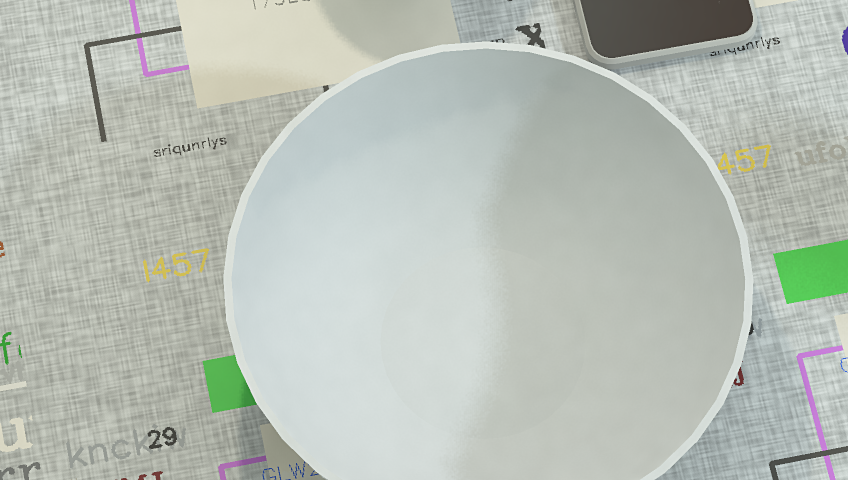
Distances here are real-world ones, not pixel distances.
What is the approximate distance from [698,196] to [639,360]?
6.8 centimetres

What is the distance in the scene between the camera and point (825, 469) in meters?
1.160

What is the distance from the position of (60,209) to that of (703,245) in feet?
0.833

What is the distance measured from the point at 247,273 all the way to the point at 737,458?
0.201m

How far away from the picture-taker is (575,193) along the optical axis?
1184 millimetres

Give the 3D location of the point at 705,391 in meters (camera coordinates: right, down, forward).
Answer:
(0.104, 0.056, 1.120)

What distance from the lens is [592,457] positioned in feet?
3.752

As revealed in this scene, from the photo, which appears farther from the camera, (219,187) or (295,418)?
(219,187)

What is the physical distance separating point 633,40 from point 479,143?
8.5 cm

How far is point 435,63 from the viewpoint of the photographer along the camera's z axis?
115.6 centimetres

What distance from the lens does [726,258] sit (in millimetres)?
1135

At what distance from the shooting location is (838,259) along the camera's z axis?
1.194 metres

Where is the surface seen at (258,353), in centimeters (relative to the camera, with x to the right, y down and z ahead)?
(-6.1, 4.2, 112.5)

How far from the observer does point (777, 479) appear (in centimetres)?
115.8

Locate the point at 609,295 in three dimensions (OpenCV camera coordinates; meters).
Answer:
(0.072, 0.022, 1.179)

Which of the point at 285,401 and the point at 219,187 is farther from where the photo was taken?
the point at 219,187

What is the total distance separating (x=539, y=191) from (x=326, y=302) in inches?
3.74

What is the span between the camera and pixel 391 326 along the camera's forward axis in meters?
1.176

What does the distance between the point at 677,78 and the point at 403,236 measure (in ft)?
0.434

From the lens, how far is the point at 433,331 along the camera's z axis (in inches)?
46.29
